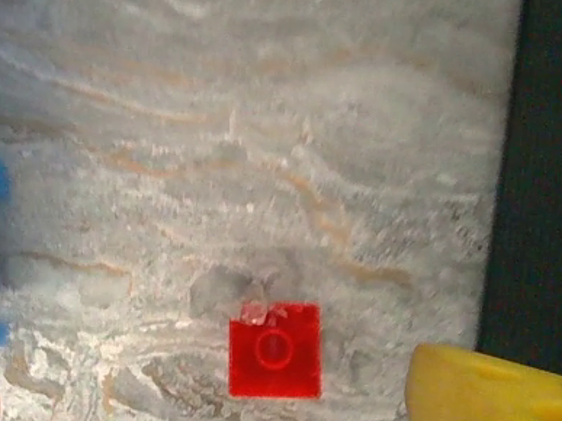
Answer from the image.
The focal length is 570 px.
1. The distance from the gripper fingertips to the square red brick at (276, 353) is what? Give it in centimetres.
Approx. 11 centimeters
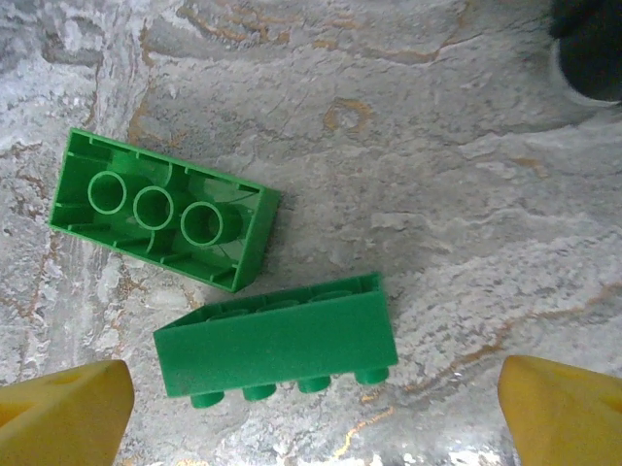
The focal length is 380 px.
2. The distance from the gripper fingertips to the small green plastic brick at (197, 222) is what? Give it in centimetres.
Approx. 6 centimeters
